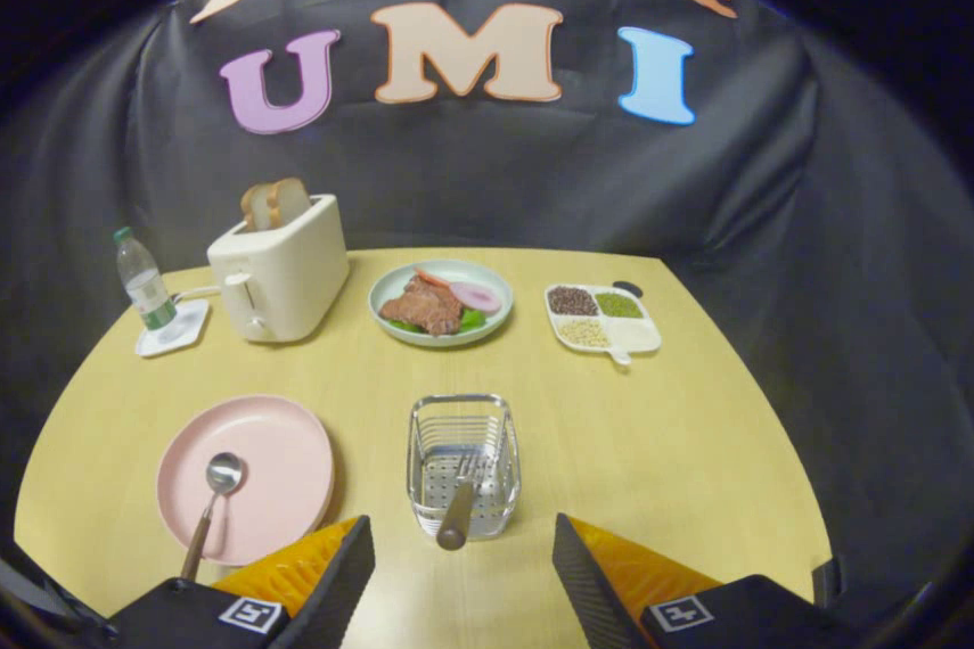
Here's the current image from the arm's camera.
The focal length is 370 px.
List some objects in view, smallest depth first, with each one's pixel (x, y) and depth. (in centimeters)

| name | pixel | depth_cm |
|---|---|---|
| metal spoon | [224, 470] | 30.9 |
| pink plate | [284, 492] | 30.9 |
| bread slice | [254, 204] | 38.7 |
| white toaster | [277, 285] | 39.4 |
| bread slice | [288, 199] | 40.9 |
| brown meat | [431, 307] | 46.8 |
| white divided tray | [623, 337] | 48.2 |
| white coaster | [186, 327] | 49.5 |

